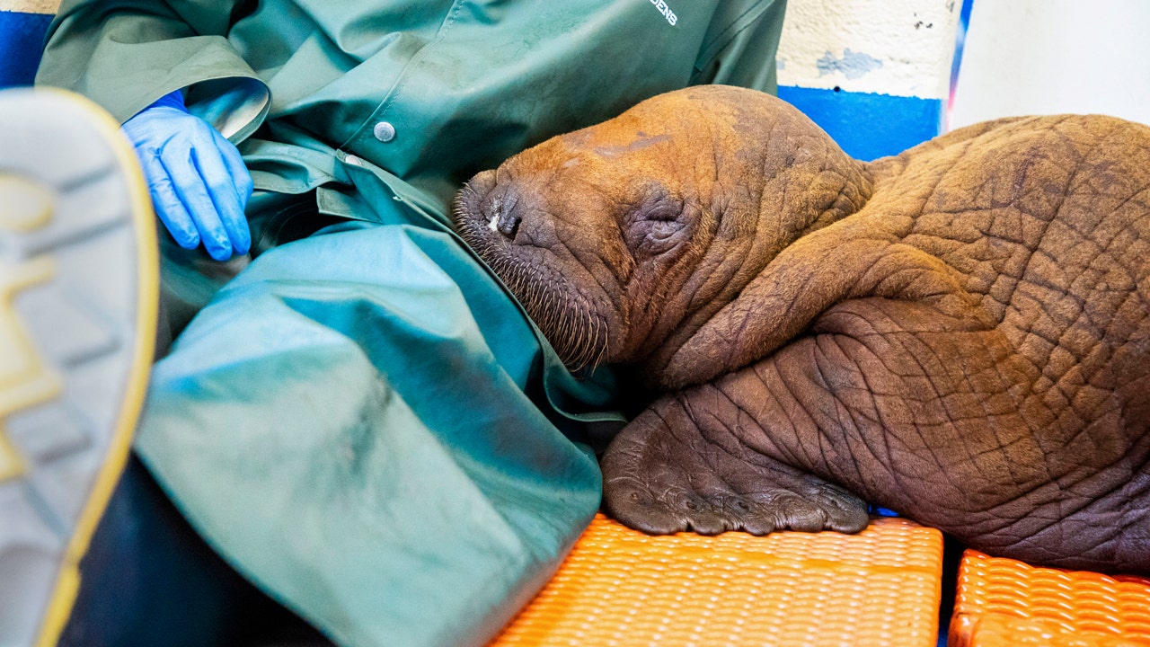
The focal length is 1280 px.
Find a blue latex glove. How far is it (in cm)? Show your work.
Position in the image: (192, 177)
Opposite edges: (152, 103), (236, 252)
Size in pixels = sqrt((236 - 152)^2 + (252 - 103)^2) = 171 px
Physical size: about 15.0 cm
Distance = focal length * physical size / size in pixels = 1280 * 15.0 / 171 = 112.3 cm
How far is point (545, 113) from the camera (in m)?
1.28
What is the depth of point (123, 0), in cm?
130.3
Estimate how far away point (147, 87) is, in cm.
120.9
